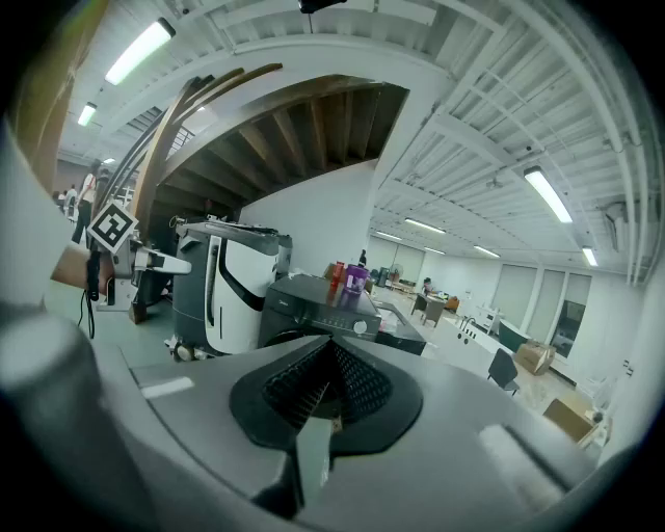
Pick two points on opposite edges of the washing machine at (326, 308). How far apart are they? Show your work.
True size ≈ 59.6 cm
Endpoints: (263, 311), (374, 306)
Apparent size = √((374 − 263)² + (311 − 306)²) = 111 px
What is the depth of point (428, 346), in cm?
288.3
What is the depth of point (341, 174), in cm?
199.1
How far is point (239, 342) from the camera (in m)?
0.88
